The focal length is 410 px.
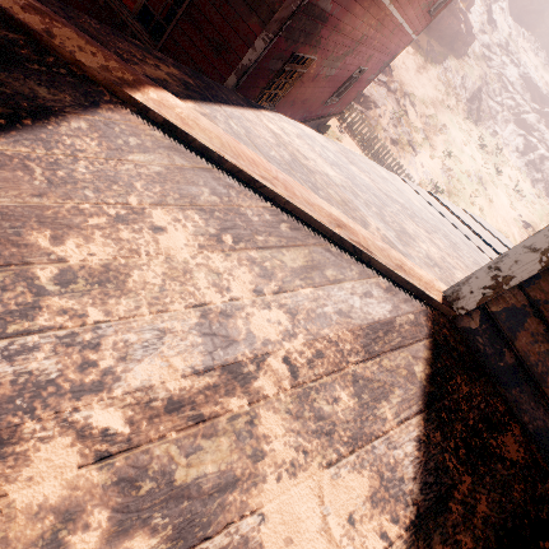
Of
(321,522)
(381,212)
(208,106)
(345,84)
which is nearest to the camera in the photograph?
(321,522)

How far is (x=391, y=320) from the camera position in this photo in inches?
78.8

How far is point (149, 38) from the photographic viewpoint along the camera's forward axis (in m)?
6.99

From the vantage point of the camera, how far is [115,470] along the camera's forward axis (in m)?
1.12

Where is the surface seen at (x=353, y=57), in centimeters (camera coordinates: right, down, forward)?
(221, -600, 1098)

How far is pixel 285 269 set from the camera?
1.83 meters

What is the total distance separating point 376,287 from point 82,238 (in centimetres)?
136

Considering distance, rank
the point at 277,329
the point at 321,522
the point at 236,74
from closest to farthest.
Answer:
the point at 321,522
the point at 277,329
the point at 236,74

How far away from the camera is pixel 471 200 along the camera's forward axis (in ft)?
78.5

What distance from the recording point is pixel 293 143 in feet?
10.4

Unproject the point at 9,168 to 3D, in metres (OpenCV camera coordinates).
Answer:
(-0.88, -0.36, 1.45)

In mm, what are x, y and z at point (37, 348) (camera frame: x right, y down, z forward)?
(-646, 202, 1194)

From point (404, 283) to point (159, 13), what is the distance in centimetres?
685

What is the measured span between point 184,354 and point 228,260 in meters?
0.46

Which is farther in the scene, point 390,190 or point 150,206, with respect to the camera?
point 390,190

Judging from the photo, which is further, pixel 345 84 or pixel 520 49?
pixel 520 49

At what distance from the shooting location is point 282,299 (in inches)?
67.8

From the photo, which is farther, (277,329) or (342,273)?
(342,273)

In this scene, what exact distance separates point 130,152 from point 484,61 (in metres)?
44.0

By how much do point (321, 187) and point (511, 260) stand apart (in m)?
1.22

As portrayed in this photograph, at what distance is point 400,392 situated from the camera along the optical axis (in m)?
1.76

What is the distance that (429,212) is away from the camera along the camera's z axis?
4697mm

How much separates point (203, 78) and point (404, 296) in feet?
7.13
